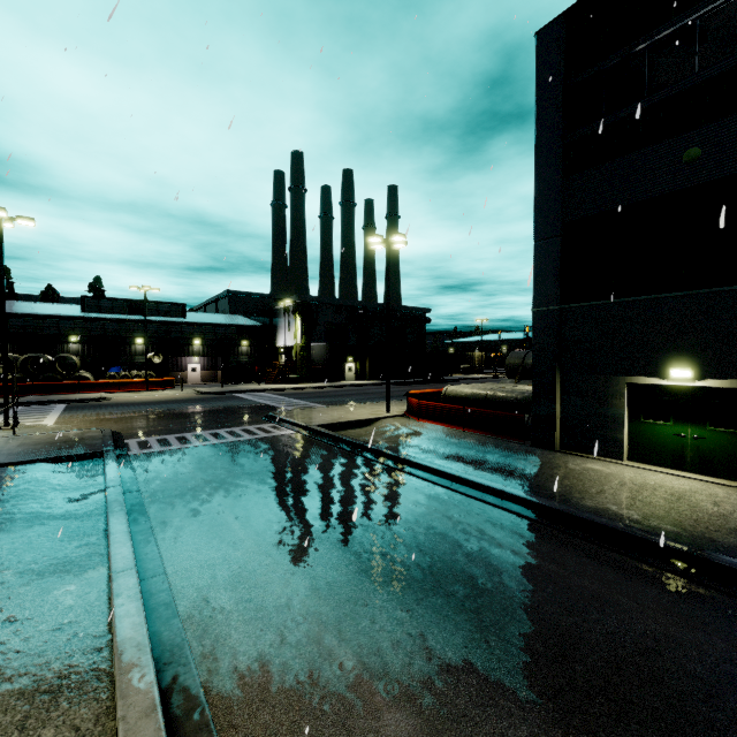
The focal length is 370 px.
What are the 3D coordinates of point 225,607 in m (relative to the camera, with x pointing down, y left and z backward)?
(3.33, 2.00, -5.14)

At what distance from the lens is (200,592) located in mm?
5465

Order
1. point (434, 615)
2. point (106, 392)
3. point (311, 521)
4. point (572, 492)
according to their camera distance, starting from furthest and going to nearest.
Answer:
point (106, 392) → point (572, 492) → point (311, 521) → point (434, 615)

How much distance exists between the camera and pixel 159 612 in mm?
4941

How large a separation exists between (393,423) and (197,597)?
1401 centimetres

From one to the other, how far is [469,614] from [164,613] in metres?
4.10

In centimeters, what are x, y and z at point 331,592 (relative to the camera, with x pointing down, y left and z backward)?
(332, 55, -546)

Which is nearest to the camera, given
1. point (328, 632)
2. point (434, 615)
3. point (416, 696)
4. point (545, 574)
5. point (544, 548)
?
point (416, 696)

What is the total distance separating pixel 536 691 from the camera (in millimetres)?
3836

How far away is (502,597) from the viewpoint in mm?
5348

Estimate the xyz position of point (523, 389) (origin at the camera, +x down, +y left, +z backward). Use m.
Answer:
(0.98, -7.16, -17.03)

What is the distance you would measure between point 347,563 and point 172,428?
15.0 m

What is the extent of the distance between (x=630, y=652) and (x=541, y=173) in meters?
14.1

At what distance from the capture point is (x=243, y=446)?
14461 millimetres

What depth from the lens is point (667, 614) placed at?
498 cm

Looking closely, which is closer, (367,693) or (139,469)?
(367,693)

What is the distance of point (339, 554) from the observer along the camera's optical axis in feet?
21.4

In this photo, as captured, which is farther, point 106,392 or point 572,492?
point 106,392

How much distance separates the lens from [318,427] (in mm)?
16688

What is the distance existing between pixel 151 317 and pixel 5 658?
157 feet

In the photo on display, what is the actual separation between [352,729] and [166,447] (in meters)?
13.3

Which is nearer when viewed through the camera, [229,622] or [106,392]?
[229,622]

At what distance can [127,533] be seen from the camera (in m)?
6.68
